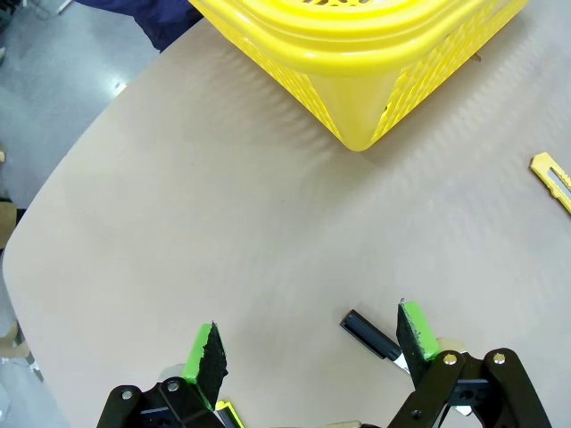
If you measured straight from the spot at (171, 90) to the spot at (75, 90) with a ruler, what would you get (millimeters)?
roughly 1885 millimeters

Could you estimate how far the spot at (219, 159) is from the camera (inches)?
roughly 10.8 inches

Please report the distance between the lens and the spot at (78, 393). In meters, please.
roughly 0.280 meters

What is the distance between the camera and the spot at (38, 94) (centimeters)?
roughly 166.3 centimeters

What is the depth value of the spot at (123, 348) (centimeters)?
roughly 27.3 centimeters

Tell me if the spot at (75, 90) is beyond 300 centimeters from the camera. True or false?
false

